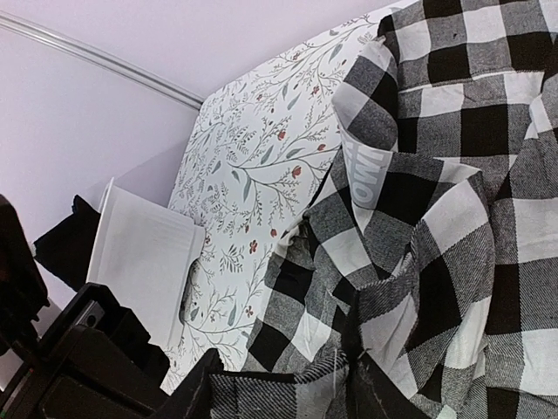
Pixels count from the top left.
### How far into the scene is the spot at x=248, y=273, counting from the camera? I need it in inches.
about 14.0 inches

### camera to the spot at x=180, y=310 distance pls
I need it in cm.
about 44.0 centimetres

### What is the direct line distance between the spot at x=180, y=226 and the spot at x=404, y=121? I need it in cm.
about 34.8 centimetres

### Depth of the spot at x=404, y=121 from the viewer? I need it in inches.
about 9.3 inches

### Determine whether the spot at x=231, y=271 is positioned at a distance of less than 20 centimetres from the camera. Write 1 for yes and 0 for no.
0

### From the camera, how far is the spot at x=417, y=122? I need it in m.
about 0.226 metres

